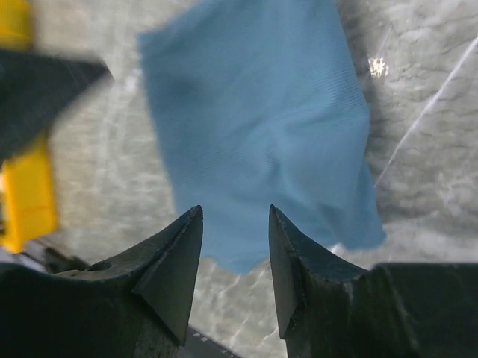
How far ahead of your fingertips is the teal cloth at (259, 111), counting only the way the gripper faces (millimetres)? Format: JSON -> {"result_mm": 104}
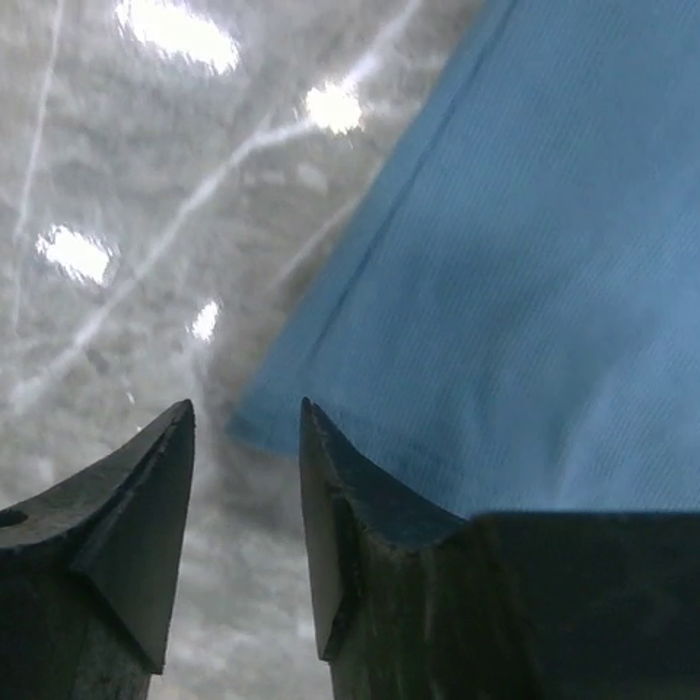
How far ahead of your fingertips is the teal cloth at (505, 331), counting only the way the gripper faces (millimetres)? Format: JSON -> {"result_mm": 18}
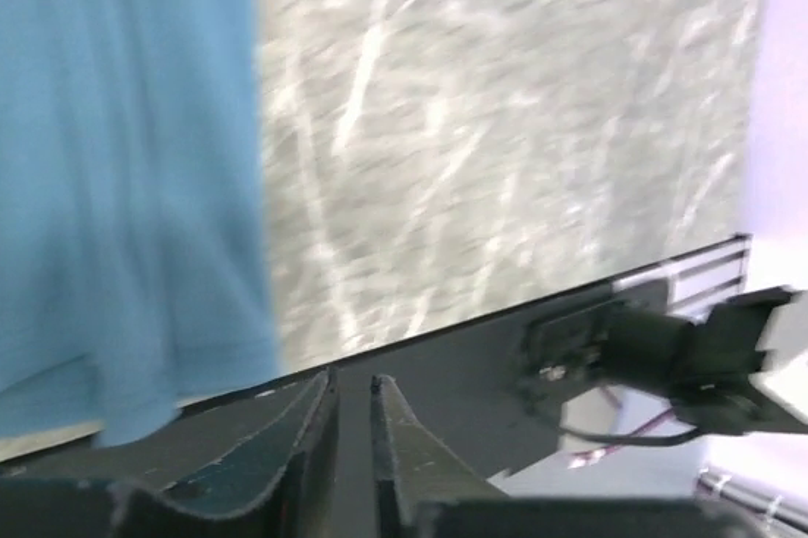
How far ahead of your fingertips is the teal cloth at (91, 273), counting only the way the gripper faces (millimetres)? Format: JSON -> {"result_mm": 59}
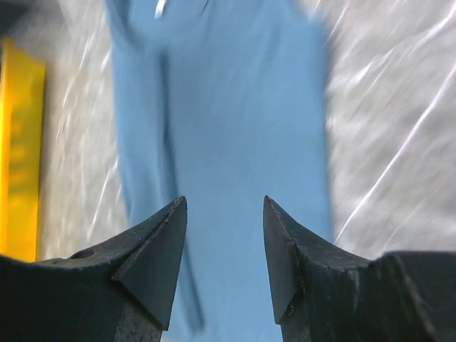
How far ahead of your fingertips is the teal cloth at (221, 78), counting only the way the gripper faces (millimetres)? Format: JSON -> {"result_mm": 184}
